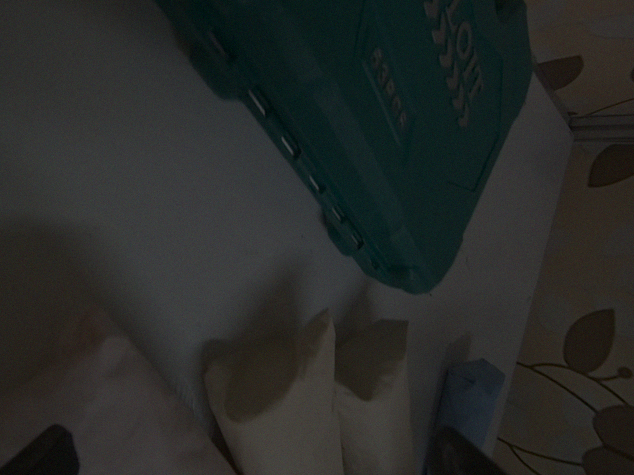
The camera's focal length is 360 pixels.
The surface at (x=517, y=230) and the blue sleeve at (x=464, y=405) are 24 centimeters apart.
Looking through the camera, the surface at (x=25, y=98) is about 11 centimeters away.
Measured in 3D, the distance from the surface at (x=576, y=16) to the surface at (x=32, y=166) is 51 centimeters.
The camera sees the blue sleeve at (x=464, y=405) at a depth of 42 centimeters.
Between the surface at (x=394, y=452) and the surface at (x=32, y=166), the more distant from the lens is the surface at (x=394, y=452).
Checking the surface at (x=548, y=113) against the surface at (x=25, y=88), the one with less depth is the surface at (x=25, y=88).
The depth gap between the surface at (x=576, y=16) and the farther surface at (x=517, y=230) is 12 centimeters.
